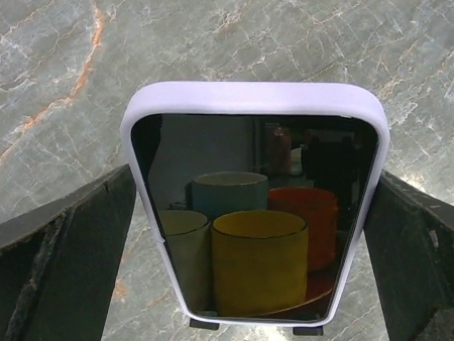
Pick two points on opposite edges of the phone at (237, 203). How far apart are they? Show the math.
True size ≈ 7.3 cm
Edges: (142, 201), (367, 206)
Size in pixels = sqrt((367 - 142)^2 + (206 - 201)^2) = 225 px
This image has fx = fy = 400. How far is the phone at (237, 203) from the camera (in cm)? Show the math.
Depth = focal length * true size / size in pixels = 400 * 7.3 / 225 = 13.0 cm
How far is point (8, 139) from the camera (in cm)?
31.4
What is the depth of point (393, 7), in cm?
30.0
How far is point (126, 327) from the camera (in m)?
0.291
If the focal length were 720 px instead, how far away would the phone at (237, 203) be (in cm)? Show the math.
Depth = focal length * true size / size in pixels = 720 * 7.3 / 225 = 23.4 cm
